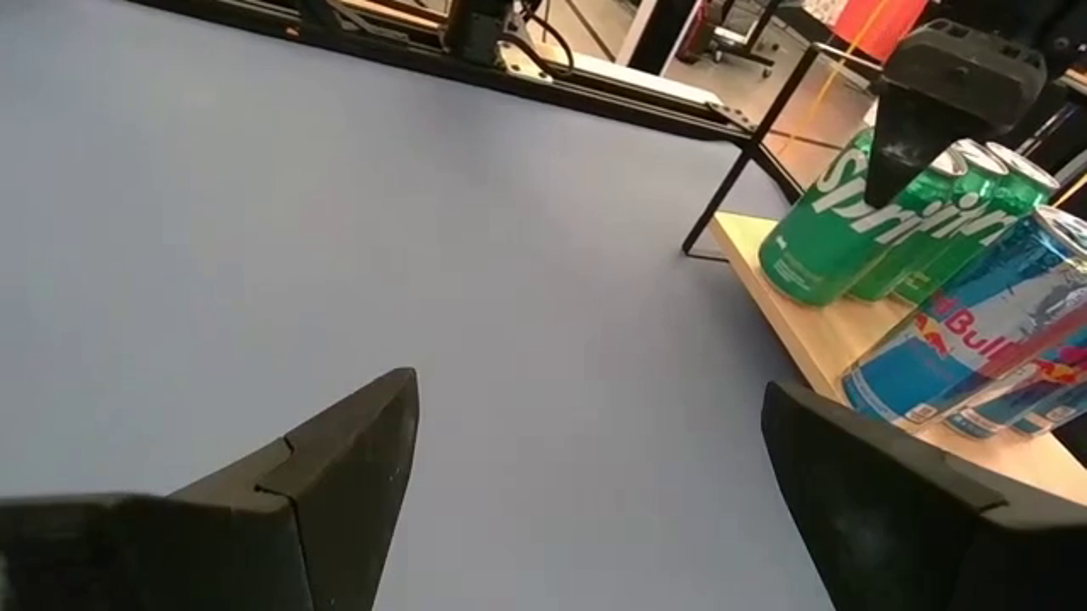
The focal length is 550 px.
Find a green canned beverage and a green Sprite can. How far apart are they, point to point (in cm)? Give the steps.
Green canned beverage: pixel (929, 189), depth ≈ 31.9 cm
Green Sprite can: pixel (836, 235), depth ≈ 34.6 cm
Difference across the image ≈ 4.7 cm
Depth difference = 34.6 - 31.9 = 2.7 cm
Total distance = √(difference across the image² + depth difference²) = √(4.7² + 2.7²) = 5.4 cm
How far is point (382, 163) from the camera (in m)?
0.407
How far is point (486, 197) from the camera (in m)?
0.424
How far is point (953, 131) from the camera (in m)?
0.263
